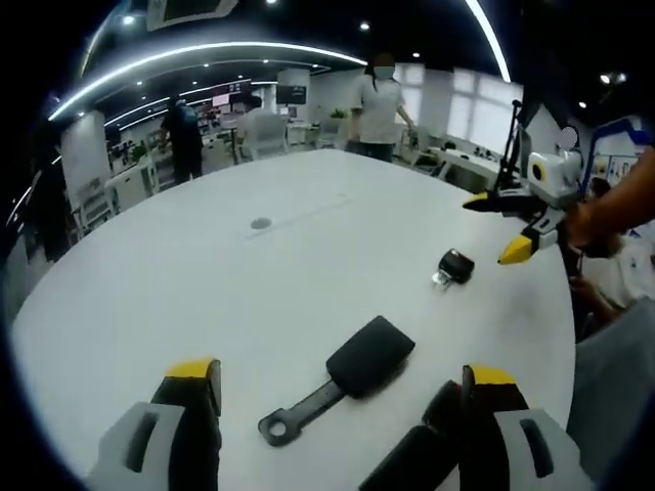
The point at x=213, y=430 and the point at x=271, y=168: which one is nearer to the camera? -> The point at x=213, y=430, it seems.
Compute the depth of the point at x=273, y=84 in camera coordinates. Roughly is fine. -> 369 centimetres.
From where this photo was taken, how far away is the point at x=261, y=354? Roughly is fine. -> Somewhere near 19 centimetres.
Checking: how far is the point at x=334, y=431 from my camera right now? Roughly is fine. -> Depth: 14 centimetres.
